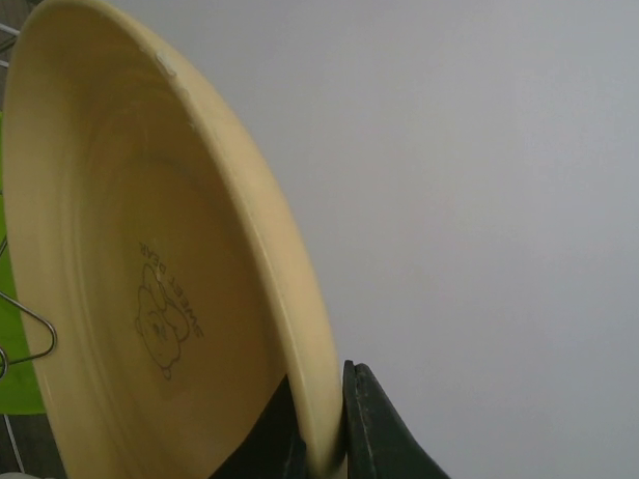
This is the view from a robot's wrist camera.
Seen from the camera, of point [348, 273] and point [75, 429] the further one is point [348, 273].
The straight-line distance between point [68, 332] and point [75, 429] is 4 cm.
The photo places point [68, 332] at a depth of 18 cm.
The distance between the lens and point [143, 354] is 16 cm.
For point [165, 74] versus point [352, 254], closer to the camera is point [165, 74].
